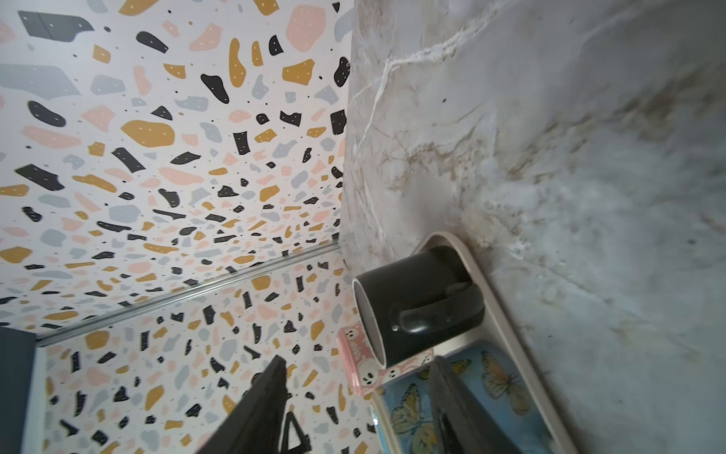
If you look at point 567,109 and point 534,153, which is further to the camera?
point 534,153

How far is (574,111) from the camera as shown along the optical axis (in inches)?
4.87

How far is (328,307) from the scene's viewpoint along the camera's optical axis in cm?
90.3

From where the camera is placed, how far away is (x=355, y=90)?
39.7 cm

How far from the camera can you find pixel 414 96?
9.76 inches

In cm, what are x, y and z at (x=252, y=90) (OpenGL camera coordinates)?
(-17.0, 20.4, -41.5)

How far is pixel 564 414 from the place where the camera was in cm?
17.3

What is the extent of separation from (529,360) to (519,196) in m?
0.119

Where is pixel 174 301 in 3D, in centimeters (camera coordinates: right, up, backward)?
(-60.5, -24.0, -84.9)

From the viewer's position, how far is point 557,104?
13.0 cm

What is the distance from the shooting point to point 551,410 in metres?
0.172

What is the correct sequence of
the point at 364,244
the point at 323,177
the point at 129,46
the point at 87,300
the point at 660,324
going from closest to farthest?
the point at 660,324
the point at 129,46
the point at 364,244
the point at 323,177
the point at 87,300

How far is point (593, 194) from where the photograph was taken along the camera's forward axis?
0.409ft

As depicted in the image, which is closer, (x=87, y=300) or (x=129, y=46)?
(x=129, y=46)

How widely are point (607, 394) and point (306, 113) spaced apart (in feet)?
1.657

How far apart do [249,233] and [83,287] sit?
438 mm

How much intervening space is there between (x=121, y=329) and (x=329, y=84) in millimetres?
962
